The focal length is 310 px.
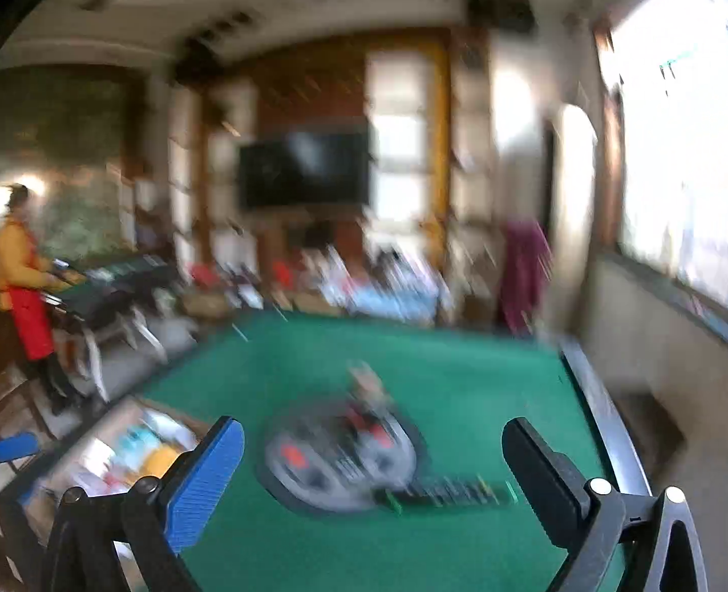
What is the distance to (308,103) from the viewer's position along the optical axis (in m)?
2.208

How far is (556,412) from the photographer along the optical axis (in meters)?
0.428

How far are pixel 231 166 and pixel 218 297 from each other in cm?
123.1

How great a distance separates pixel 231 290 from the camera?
2445 mm

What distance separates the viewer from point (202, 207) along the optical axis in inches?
106.00

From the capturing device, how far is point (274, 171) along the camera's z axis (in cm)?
231.9

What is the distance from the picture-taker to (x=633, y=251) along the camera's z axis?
4.486 ft

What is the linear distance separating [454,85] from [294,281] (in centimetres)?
205.4

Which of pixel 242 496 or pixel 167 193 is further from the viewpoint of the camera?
pixel 167 193

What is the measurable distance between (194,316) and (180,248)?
0.791m

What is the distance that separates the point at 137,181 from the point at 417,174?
9.859 feet

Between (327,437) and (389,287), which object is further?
(389,287)

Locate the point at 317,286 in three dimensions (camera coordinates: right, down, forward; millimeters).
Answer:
(-395, -84, 2627)

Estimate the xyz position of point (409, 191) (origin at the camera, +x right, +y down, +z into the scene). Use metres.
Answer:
(0.334, -0.790, 2.224)

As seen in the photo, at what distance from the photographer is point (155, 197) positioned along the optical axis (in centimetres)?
292.1

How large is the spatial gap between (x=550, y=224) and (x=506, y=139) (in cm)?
67.2

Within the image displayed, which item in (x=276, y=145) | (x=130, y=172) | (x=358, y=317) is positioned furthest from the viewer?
(x=130, y=172)

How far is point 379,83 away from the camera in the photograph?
6.614ft

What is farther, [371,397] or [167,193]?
[167,193]

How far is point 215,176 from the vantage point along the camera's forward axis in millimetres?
2636

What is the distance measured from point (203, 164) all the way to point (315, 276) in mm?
1643

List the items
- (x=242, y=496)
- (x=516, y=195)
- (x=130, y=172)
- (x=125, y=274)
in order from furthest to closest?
(x=130, y=172) > (x=516, y=195) > (x=125, y=274) > (x=242, y=496)

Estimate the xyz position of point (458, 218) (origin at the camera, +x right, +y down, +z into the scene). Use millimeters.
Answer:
(668, -563, 2106)
